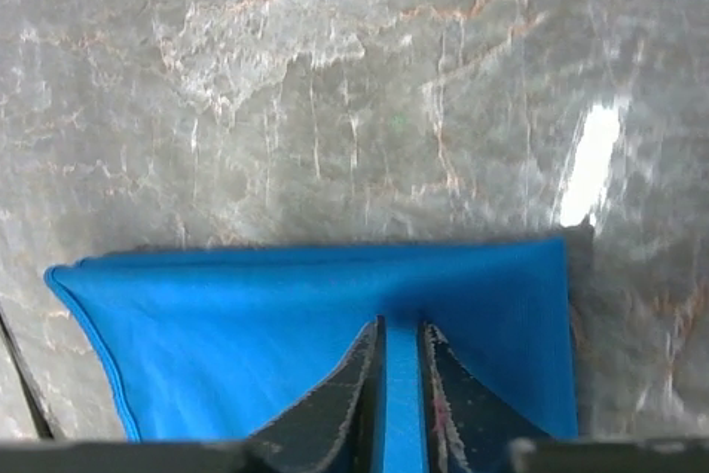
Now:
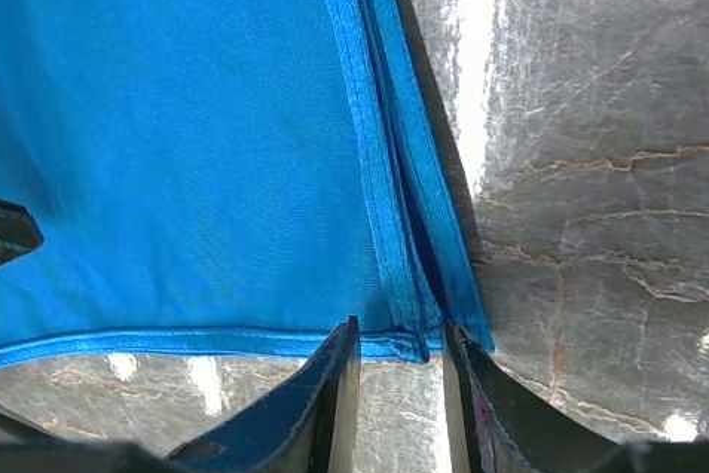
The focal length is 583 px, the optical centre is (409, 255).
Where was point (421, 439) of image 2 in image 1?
out of view
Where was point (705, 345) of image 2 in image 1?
out of view
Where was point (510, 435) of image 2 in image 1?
on the gripper
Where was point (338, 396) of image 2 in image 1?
on the gripper
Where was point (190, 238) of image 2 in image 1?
out of view
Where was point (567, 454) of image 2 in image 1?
on the gripper
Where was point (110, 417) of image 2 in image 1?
out of view
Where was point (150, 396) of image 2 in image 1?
out of view
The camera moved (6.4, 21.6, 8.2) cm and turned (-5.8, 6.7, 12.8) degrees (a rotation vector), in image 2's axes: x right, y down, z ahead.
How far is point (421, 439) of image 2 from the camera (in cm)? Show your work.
Same point in image 1: out of view, so can't triangulate
Depth ≈ 18.4 cm
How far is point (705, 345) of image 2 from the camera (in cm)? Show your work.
Same point in image 1: out of view, so can't triangulate
Depth ≈ 12.9 cm
